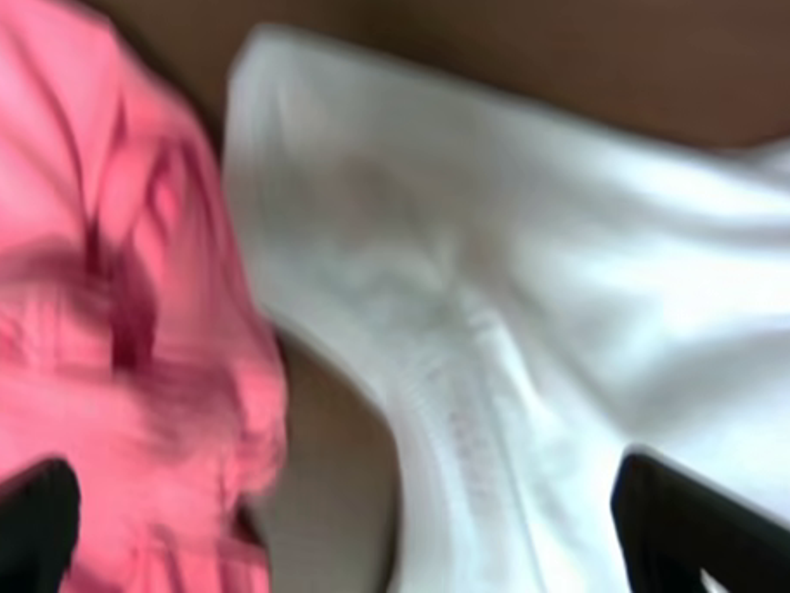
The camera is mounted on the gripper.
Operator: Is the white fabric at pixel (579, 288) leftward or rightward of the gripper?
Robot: Right.
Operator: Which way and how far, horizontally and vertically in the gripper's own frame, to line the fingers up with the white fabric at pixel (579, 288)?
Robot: Right by 93 millimetres, down by 23 millimetres.
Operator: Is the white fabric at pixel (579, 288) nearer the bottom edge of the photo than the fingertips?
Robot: No.
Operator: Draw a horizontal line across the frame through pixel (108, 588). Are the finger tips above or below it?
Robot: Above.
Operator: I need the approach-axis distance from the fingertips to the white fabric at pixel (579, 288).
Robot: ~119 millimetres.
